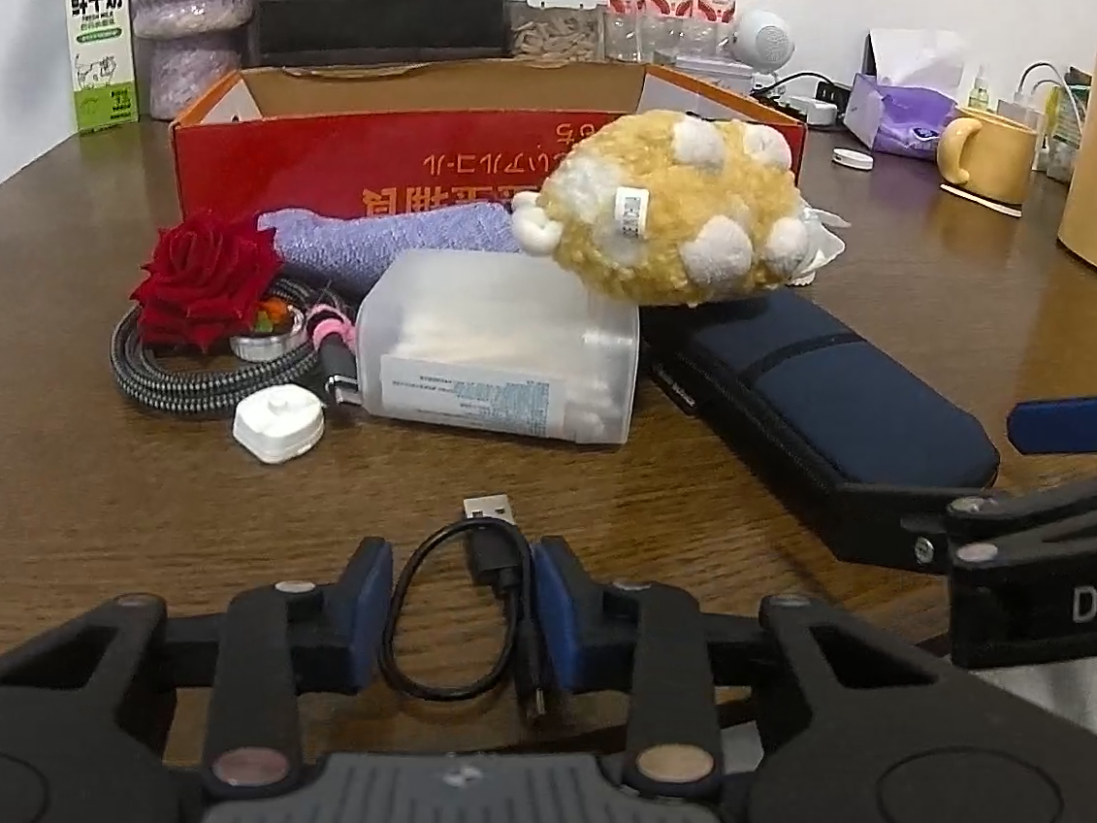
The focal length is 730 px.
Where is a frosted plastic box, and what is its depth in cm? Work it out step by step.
Location: (496, 342)
Opposite edges: (358, 323), (637, 361)
Size in the image = sqrt((637 - 358)^2 + (361 - 323)^2) = 282 px
Actual size ≈ 8.2 cm
Depth = focal length * actual size / size in the image = 730 * 8.2 / 282 = 21.2 cm
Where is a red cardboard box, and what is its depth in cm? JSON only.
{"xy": [425, 136], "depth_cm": 32.4}
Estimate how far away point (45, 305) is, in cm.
31.3
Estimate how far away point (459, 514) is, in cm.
19.6
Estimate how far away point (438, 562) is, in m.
0.181
